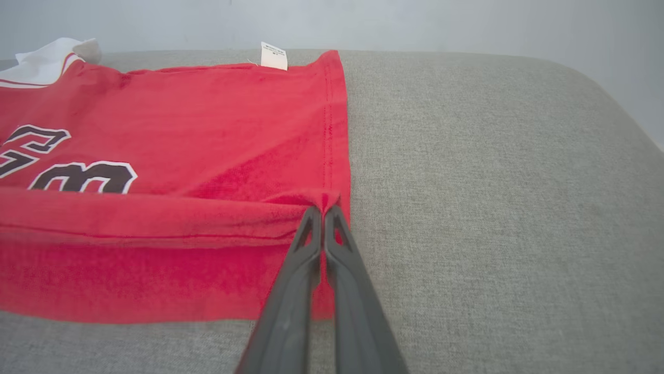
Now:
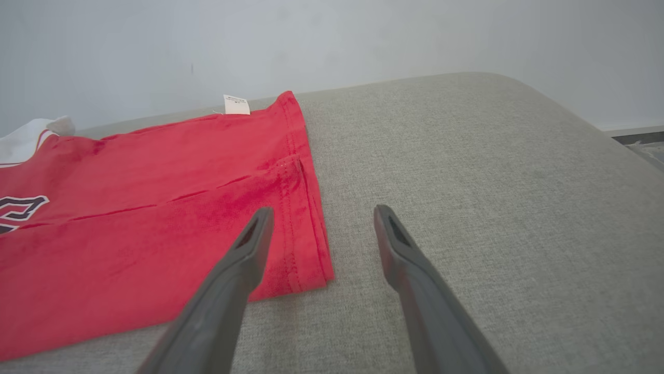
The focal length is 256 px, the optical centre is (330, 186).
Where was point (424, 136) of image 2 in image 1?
[477, 135]
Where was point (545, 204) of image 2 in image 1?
[595, 248]
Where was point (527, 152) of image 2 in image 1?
[589, 179]
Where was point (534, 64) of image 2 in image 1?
[611, 60]
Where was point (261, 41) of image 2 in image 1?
out of view
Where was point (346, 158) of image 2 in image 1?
[386, 146]
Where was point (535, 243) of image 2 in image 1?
[572, 292]
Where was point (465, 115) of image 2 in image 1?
[529, 117]
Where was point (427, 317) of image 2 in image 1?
on the gripper
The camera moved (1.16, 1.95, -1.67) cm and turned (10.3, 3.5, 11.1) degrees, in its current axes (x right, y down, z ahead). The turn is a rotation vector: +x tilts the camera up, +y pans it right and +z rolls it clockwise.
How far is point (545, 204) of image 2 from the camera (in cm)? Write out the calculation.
In image 1: (595, 248)
Lens distortion: too large to triangulate
Estimated depth ≈ 15.5 cm
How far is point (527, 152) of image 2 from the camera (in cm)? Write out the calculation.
In image 1: (589, 179)
Lens distortion: too large to triangulate
Estimated depth ≈ 19.3 cm
